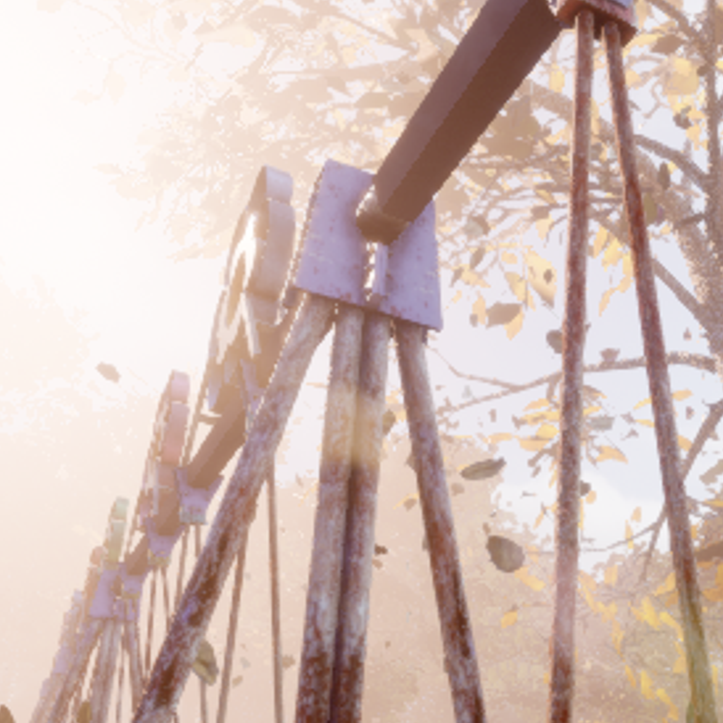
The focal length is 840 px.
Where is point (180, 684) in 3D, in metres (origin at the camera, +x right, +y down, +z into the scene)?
(-0.39, 0.71, 1.78)

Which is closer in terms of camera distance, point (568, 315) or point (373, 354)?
point (568, 315)

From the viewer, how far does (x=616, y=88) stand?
56.6 inches

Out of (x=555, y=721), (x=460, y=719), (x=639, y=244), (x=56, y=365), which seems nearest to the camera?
(x=555, y=721)

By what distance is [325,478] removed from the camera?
6.91 feet

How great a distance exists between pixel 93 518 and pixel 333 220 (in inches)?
2735

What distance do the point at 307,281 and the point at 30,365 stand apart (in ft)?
265

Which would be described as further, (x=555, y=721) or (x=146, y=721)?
(x=146, y=721)

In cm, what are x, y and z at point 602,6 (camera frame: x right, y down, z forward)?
(41, -57, 149)

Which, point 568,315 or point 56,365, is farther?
point 56,365

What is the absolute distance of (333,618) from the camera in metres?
1.96

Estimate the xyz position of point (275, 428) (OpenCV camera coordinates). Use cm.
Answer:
(-20, 18, 210)

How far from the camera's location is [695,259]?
62.8 feet

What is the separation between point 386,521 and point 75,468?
2764 cm

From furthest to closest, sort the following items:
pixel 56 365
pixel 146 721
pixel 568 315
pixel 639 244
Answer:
pixel 56 365
pixel 146 721
pixel 639 244
pixel 568 315

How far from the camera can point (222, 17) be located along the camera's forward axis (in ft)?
81.9

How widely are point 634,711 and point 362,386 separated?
1870 inches

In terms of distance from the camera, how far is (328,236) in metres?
2.37

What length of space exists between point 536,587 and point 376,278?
916 inches

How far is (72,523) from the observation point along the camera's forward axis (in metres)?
64.3

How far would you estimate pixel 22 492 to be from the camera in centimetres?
7046

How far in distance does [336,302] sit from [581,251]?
3.76 ft

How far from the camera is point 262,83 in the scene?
961 inches
